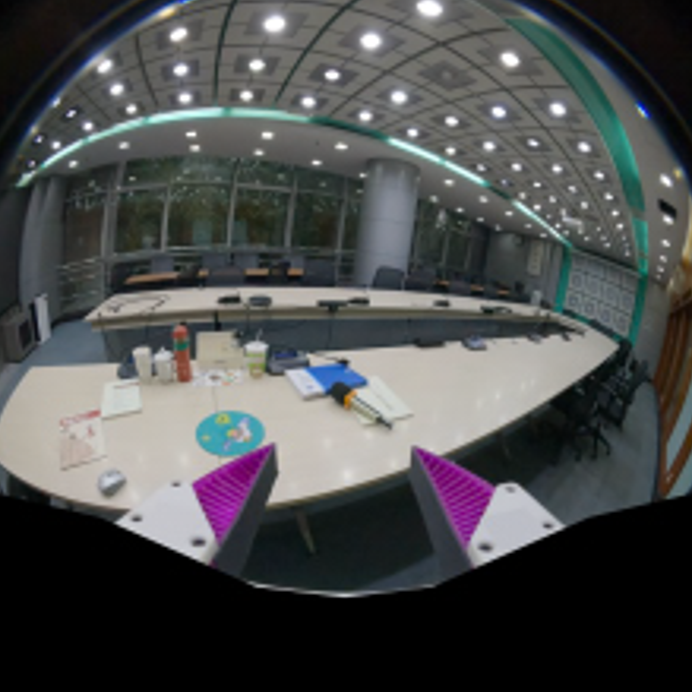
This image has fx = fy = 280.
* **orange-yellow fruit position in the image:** Orange-yellow fruit not visible
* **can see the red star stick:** Nope
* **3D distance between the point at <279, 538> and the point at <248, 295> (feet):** 6.9
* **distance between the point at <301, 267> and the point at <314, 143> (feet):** 7.8
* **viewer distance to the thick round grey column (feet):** 14.4
